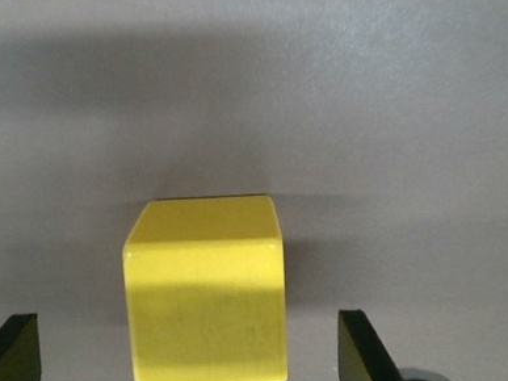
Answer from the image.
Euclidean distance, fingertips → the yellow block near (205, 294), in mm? 14
